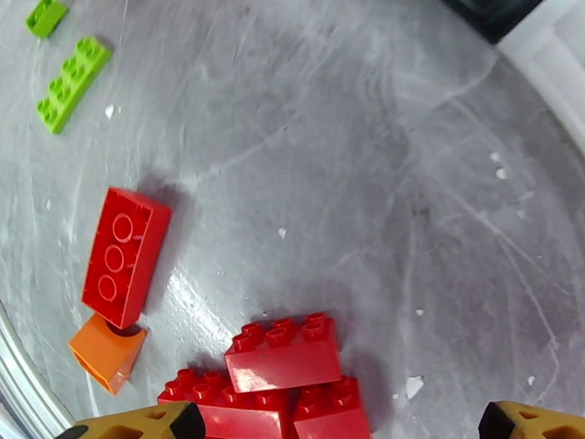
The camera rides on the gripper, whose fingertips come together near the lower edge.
Going by the hand-eye camera, the hand must shift toward the green lego at (90, 56) up.
Measured from the fingertips in the gripper frame, the red studded plastic brick at (134, 222) lies 9.8 cm left, 3.2 cm up and 7.5 cm forward.
The photo places the green lego at (90, 56) at a depth of 14.2 cm.
The side-to-side move that centers the gripper on the green lego at (90, 56) is 15.7 cm left.
Projected onto the approach axis, the distance from the fingertips to the red lego at (331, 425) comes to 3.2 cm.
